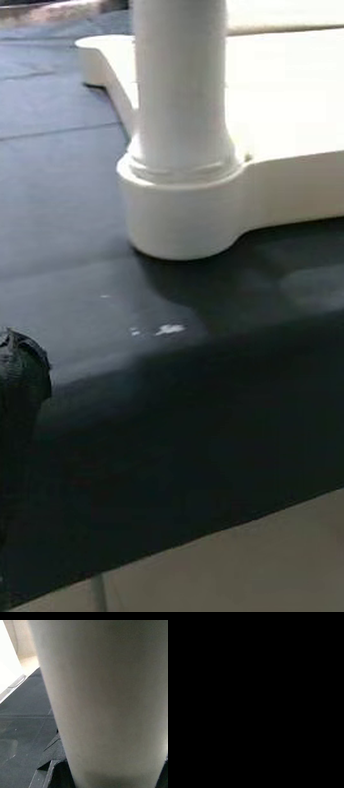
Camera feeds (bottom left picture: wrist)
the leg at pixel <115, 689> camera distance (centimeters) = 3.9
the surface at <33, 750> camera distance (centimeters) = 26.4
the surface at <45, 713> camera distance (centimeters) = 35.1
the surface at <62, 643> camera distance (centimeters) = 3.6
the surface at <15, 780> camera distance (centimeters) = 22.3
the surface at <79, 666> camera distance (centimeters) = 3.8
